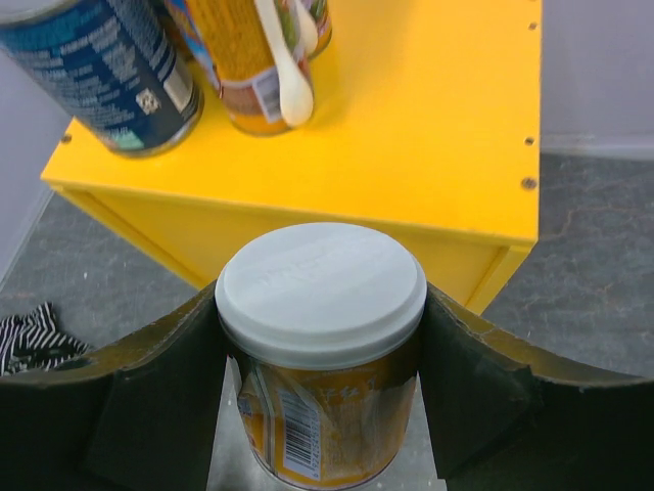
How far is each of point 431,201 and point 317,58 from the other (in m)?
0.15

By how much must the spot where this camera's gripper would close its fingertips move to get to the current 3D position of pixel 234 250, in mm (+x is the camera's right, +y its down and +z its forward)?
(-84, -14, 222)

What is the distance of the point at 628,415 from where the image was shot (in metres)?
0.05

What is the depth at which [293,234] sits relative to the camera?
0.445 feet

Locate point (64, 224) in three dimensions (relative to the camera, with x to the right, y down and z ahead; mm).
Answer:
(-475, -40, 718)

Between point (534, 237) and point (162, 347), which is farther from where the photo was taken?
point (534, 237)

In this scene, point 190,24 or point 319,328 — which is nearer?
point 319,328

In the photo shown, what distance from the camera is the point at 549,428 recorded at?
58mm

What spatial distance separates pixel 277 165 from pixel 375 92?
8.7 cm

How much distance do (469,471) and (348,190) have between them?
0.18 meters

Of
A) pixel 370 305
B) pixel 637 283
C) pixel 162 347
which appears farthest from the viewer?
pixel 637 283

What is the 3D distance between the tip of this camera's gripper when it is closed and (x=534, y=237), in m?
0.14

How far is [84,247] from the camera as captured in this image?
0.69 m

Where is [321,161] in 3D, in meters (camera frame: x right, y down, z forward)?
(-0.004, -0.056, 0.263)

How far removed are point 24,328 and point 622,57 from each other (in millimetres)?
915

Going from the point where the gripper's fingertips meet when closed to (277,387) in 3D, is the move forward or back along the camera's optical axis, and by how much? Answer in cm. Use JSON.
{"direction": "back", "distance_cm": 4.3}

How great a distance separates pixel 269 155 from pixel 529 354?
0.729ft

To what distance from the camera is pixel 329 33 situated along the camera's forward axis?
303mm

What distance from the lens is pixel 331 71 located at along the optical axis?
11.60 inches

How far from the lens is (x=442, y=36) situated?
0.29 m

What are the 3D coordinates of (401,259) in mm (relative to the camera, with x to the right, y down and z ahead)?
(23, 4, 123)

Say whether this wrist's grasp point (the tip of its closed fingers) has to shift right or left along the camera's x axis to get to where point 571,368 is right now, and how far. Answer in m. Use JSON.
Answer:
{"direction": "right", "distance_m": 0.046}

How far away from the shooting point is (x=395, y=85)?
0.917 ft

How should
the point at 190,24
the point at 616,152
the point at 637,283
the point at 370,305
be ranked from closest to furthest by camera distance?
the point at 370,305, the point at 190,24, the point at 637,283, the point at 616,152

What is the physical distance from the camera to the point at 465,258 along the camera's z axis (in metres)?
0.28

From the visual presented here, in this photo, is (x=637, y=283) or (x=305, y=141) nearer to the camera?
(x=305, y=141)

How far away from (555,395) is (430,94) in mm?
252
